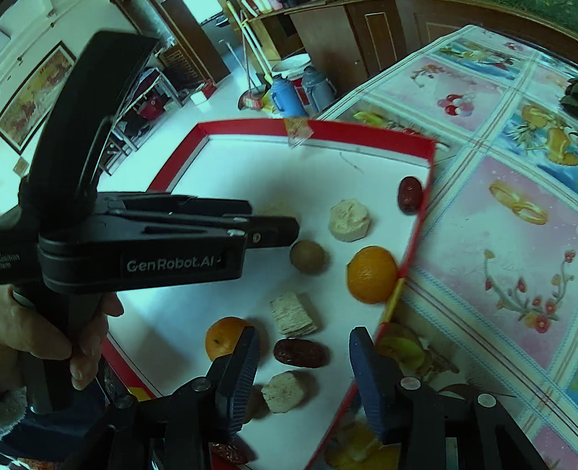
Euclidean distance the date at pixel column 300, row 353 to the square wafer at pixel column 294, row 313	2.3 cm
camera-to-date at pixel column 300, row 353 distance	13.6 cm
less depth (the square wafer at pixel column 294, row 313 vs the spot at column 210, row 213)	The square wafer at pixel column 294, row 313
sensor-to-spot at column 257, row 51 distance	166.7 cm
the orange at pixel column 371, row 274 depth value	13.4 cm
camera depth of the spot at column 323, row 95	142.2 cm
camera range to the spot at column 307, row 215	20.0 cm
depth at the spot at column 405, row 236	16.5 cm
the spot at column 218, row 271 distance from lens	9.9 cm
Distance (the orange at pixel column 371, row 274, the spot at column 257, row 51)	211.1 cm
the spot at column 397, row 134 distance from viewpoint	18.0 cm
